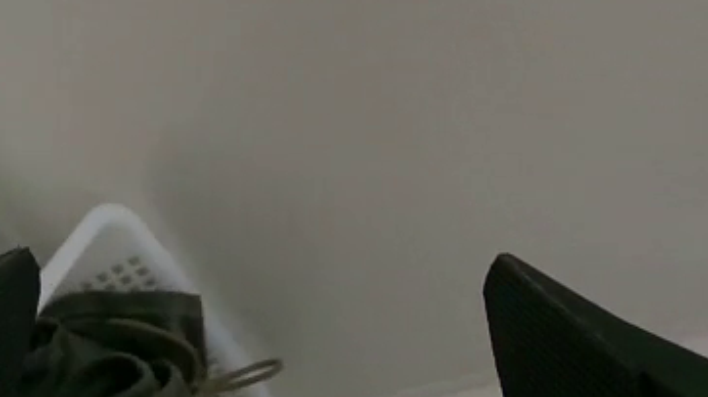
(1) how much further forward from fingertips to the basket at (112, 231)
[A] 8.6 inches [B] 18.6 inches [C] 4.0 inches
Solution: A
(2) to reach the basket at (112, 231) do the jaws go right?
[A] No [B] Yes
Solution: A
